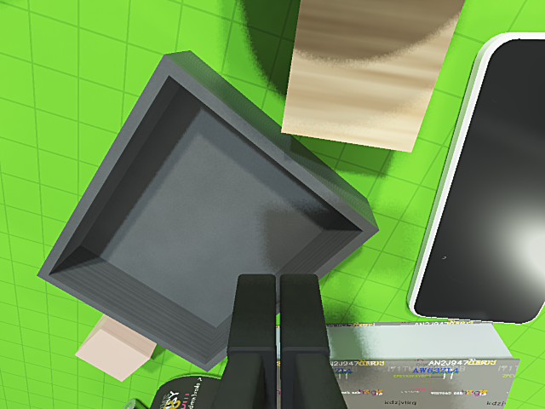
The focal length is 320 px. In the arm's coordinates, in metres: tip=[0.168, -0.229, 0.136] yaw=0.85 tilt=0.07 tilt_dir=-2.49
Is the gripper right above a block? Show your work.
Block: at (115, 348)
Going straight down, the gripper lands at: (288, 194)
Gap right in the image ~ -0.097 m
Gap up in the image ~ -0.087 m
Image right, in the arm's axes = (cos(yaw), sin(yaw)) = (cos(0.85), sin(0.85)) = (0.660, 0.751)
Image up, in the arm's axes = (-sin(yaw), cos(yaw)) = (-0.751, 0.660)
Move = gap right * image right + gap up * image up = -0.097 * (0.660, 0.751) + (-0.087) * (-0.751, 0.660) = (0.001, -0.130) m
New position = tip + move = (0.168, -0.229) + (0.001, -0.130) = (0.169, -0.359) m
Distance to move = sqrt(0.001**2 + (-0.130)**2) = 0.130 m
Lined up (within 0.02 m)? 0.130 >= 0.02, so no
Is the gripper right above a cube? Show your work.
Cube: at (367, 69)
Going straight down, the gripper lands at: (288, 194)
Gap right in the image ~ 0.025 m
Gap up in the image ~ 0.061 m
Image right, in the arm's axes = (cos(yaw), sin(yaw)) = (cos(0.85), sin(0.85)) = (0.660, 0.751)
Image up, in the arm's axes = (-sin(yaw), cos(yaw)) = (-0.751, 0.660)
Move = gap right * image right + gap up * image up = 0.025 * (0.660, 0.751) + 0.061 * (-0.751, 0.660) = (-0.029, 0.059) m
New position = tip + move = (0.168, -0.229) + (-0.029, 0.059) = (0.139, -0.170) m
Distance to move = sqrt((-0.029)**2 + 0.059**2) = 0.066 m
Lined up (within 0.02 m)? 0.066 >= 0.02, so no
